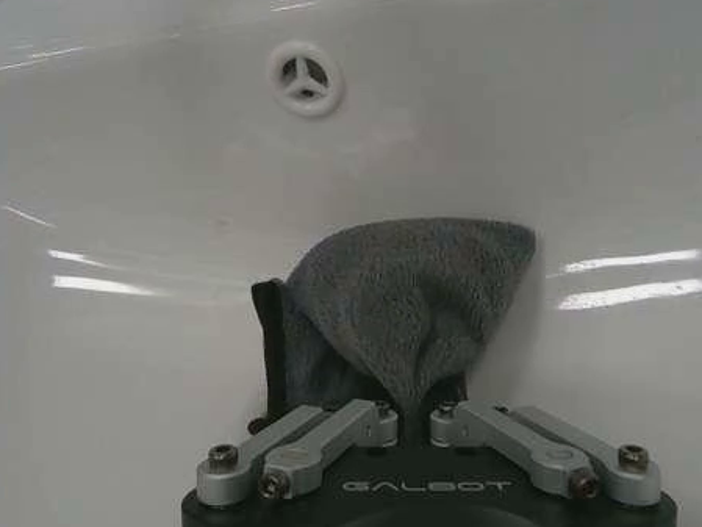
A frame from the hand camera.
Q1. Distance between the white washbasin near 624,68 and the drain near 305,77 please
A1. 105 millimeters

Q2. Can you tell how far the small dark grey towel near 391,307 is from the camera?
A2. 173 millimeters

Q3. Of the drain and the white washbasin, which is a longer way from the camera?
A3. the drain

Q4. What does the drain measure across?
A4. 27 millimeters

